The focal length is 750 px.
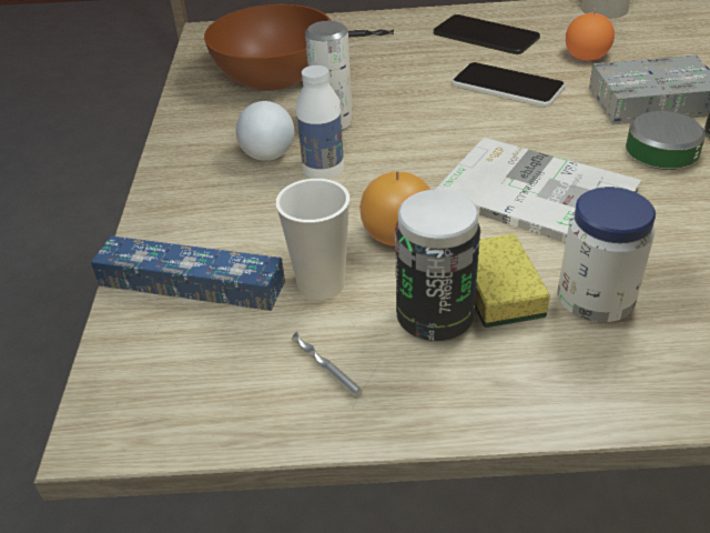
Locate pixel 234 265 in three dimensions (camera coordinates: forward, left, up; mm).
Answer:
(749, 120, 1)

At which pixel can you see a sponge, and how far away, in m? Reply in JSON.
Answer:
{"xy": [508, 283], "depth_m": 0.716}

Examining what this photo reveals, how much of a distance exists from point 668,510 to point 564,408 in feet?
3.46

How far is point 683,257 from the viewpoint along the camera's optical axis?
2.557ft

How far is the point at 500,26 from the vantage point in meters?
1.21

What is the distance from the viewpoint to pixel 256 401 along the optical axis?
2.170 feet

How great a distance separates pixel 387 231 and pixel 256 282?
0.478ft

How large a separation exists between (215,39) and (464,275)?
645 mm

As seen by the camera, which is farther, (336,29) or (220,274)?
(336,29)

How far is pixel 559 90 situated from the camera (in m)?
1.04

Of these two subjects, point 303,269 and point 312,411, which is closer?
point 312,411

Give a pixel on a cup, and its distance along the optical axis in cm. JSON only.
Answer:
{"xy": [316, 238], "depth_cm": 69.3}

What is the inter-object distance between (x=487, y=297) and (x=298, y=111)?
0.32 m

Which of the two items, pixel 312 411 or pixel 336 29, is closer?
pixel 312 411

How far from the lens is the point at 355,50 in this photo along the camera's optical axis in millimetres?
1183

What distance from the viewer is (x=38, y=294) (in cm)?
210.1

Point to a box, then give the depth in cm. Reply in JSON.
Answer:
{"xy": [190, 272], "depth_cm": 74.4}

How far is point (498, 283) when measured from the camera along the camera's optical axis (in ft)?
2.35

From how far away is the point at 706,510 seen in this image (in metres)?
1.52

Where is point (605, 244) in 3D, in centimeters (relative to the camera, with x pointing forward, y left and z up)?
(65.4, -21.6, 1.9)
